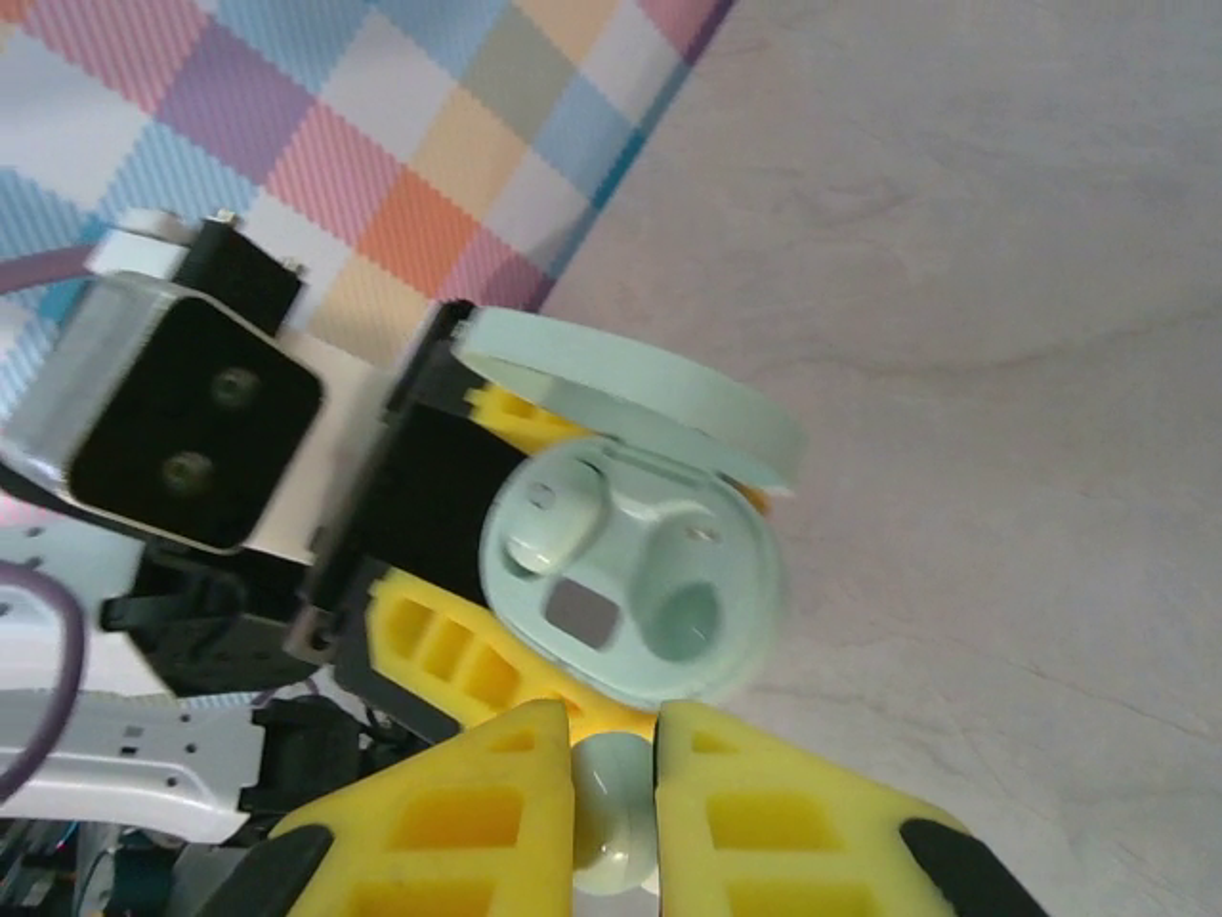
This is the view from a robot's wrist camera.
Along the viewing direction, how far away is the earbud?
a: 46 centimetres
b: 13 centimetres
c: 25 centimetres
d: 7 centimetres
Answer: b
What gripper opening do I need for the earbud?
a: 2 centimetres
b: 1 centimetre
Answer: a
